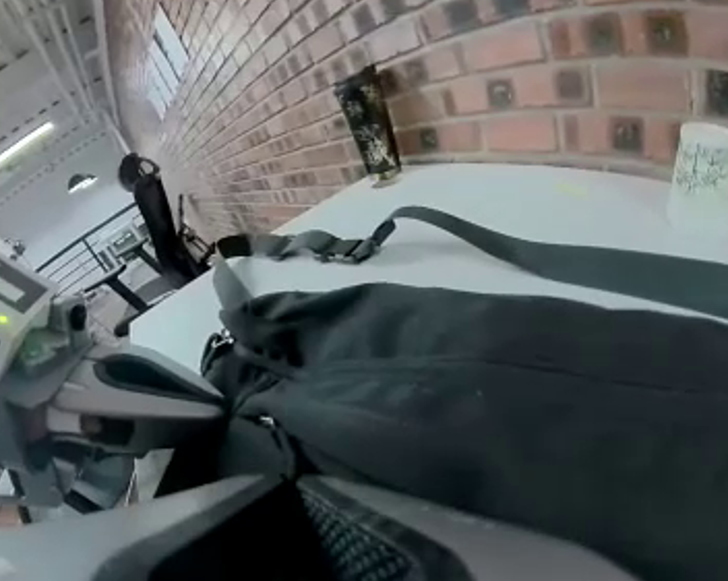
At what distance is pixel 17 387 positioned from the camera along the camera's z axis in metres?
0.088

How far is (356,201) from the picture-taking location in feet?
1.780

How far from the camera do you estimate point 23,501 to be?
0.303 feet

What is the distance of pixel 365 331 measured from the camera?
6.85 inches

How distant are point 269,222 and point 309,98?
30.96 inches

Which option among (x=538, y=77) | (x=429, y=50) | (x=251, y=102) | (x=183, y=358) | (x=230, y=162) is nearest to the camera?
(x=183, y=358)

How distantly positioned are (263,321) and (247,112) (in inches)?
41.11

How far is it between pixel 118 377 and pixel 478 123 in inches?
22.33

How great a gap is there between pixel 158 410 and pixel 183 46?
1.508 metres

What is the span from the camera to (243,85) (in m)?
0.883

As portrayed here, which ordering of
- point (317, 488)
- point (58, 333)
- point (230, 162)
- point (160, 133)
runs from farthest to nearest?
point (160, 133) > point (230, 162) > point (58, 333) > point (317, 488)

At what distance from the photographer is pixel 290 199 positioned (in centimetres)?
112.7

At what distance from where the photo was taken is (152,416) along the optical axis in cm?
13.3

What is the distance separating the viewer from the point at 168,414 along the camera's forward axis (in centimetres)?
14.0

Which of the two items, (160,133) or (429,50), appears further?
(160,133)

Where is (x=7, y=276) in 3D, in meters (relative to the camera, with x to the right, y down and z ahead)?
(-0.194, -0.015, 0.105)

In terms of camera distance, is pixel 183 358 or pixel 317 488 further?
pixel 183 358

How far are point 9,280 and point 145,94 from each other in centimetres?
264.7

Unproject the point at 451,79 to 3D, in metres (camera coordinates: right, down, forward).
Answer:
(0.149, -0.330, 0.459)

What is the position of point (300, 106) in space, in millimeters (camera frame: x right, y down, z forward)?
(-147, -490, 764)

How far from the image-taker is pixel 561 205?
33.3cm

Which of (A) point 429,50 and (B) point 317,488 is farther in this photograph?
(A) point 429,50

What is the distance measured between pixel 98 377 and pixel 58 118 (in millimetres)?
5104
